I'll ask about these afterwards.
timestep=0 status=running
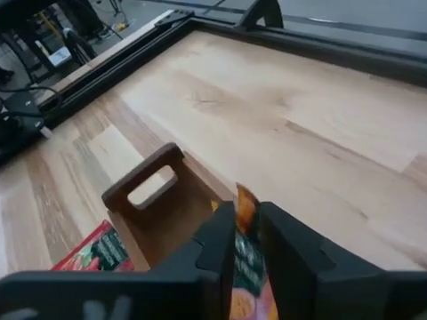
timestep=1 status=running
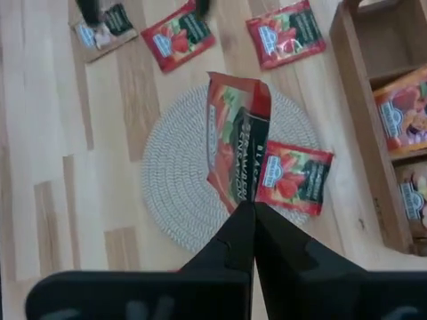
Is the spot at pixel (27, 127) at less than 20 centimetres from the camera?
No
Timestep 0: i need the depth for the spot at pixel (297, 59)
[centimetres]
~35.4 centimetres
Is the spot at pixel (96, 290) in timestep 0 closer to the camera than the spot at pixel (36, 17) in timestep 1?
Yes
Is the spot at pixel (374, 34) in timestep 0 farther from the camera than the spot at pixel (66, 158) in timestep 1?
Yes
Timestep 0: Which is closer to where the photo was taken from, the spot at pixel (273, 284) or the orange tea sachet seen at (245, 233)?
The spot at pixel (273, 284)
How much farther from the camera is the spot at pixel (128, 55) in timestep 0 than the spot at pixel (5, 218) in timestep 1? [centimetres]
17.1 centimetres
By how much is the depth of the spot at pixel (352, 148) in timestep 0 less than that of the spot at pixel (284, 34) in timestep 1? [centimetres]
8.5 centimetres
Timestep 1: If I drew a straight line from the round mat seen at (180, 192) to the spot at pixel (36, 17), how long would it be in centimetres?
~32.2 centimetres
